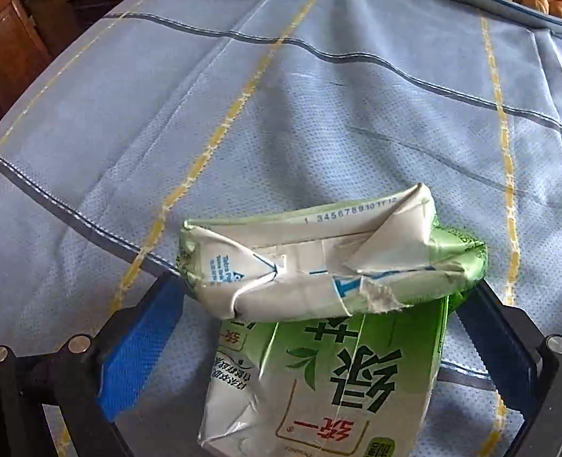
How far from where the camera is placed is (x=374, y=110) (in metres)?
0.164

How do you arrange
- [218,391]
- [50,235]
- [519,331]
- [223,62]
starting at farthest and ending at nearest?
[223,62]
[50,235]
[218,391]
[519,331]

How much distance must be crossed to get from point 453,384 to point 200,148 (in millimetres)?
154

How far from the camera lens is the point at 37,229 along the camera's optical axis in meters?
0.144

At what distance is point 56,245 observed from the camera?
14.0cm

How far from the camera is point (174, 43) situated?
0.204 metres

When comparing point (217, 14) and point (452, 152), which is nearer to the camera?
point (452, 152)

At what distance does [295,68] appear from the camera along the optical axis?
0.182 metres

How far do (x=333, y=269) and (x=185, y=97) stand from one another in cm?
14.6

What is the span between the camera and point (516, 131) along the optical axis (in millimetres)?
154

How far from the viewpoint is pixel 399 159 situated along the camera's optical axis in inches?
5.89

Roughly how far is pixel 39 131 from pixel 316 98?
0.182 metres

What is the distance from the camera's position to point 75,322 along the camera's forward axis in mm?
124

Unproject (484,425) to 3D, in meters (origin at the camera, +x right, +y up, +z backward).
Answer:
(0.072, -0.079, -0.093)

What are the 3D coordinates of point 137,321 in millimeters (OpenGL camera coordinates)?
(-40, -26, -84)

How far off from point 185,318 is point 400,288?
0.275 feet

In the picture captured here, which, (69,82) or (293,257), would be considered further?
(69,82)

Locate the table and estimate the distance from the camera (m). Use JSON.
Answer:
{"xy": [373, 115], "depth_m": 0.162}
